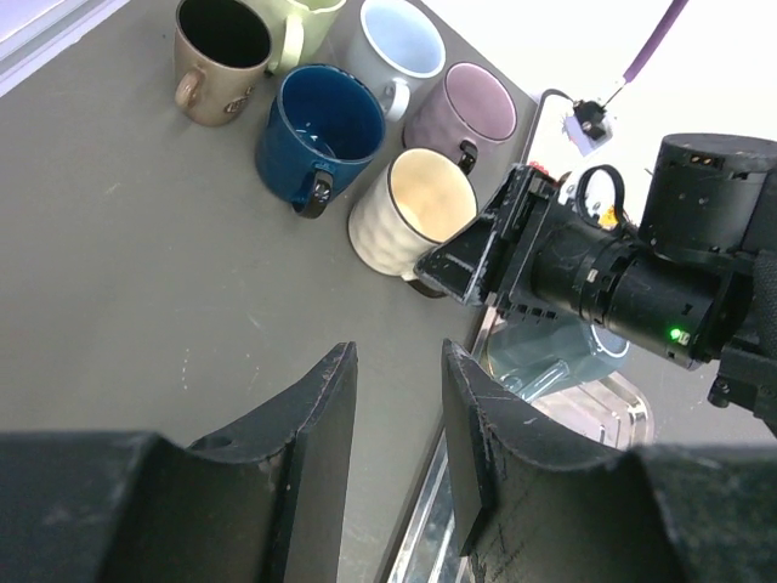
Should you shift left or right to be lined up with the blue mug near (324, 130)? Return JSON.
Answer: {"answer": "left"}
How far am I from the cream mug near (419, 203), measured at the fingertips in cm? Return JSON.
Answer: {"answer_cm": 31.2}
Determine if the end effector, advanced 20 cm along its pointing direction, would still be short of the blue mug near (324, 130). Return JSON.
Answer: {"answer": true}
